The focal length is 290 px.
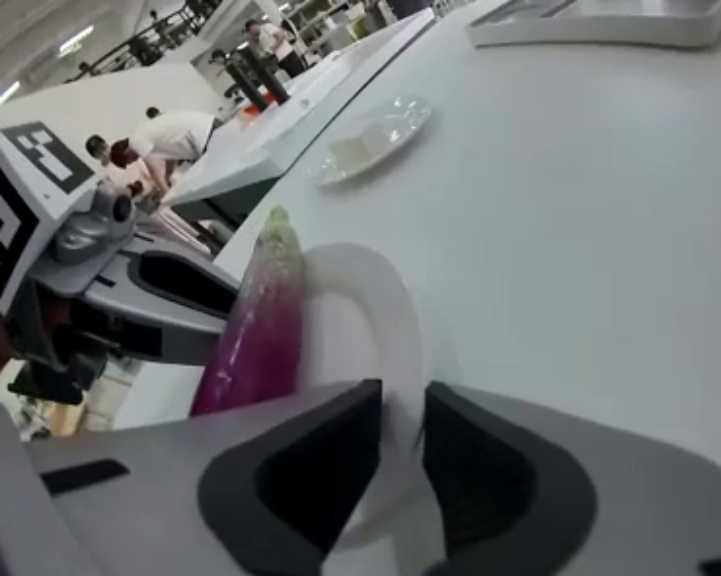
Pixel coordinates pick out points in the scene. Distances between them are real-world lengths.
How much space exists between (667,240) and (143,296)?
0.852 ft

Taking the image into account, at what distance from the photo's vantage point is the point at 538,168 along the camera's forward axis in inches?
5.86

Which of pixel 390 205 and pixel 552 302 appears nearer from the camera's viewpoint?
pixel 552 302

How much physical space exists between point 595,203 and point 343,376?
0.15 metres

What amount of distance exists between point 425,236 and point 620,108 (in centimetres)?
16.6

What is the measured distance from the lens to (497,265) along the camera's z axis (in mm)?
137

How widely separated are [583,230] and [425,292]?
87mm

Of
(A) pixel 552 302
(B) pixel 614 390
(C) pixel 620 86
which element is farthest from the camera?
(C) pixel 620 86

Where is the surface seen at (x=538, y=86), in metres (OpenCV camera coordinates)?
(0.152, -0.172, 0.187)

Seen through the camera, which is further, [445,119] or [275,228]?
[445,119]

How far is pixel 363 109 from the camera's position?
385 mm

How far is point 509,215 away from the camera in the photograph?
0.15 m

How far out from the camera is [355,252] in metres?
0.15

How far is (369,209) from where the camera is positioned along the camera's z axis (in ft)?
0.75

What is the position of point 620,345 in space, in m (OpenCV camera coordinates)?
(0.096, 0.025, 0.086)

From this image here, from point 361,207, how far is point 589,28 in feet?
0.95

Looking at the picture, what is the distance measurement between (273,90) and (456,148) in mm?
747

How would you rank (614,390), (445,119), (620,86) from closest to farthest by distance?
(614,390) < (620,86) < (445,119)

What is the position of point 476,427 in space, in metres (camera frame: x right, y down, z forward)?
(0.031, 0.040, 0.076)

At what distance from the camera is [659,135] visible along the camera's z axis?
103mm

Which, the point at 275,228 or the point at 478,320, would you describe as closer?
the point at 478,320

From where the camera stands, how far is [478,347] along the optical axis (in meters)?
0.12

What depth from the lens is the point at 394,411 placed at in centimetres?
11.3
